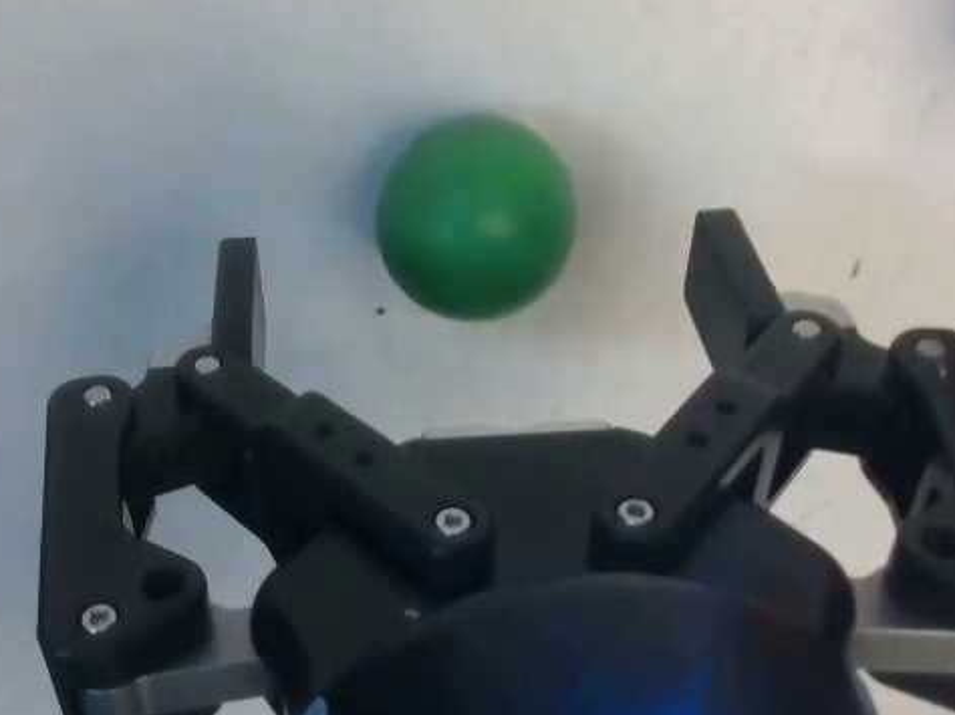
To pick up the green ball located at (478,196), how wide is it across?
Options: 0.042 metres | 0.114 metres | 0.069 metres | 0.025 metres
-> 0.042 metres
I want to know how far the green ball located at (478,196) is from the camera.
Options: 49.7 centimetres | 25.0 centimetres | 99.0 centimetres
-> 25.0 centimetres
